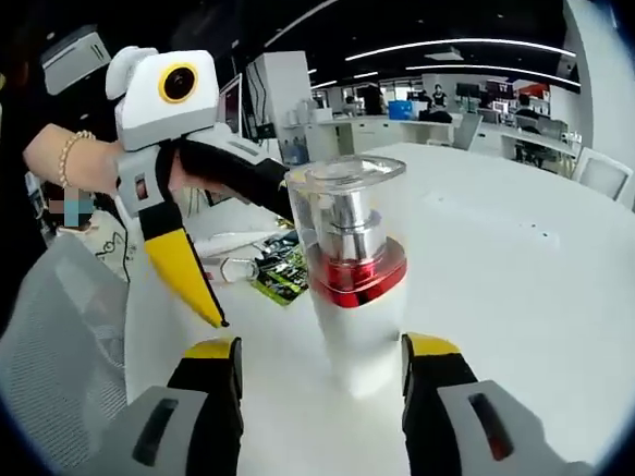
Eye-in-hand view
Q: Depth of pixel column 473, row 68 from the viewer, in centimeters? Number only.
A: 343.9
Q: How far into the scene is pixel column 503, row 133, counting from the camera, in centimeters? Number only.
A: 144.0
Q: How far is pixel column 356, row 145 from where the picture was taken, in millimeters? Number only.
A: 2935
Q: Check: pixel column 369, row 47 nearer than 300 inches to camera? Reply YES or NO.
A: YES
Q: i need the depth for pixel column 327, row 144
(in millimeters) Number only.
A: 3594
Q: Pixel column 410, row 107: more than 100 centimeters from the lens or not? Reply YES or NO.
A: YES
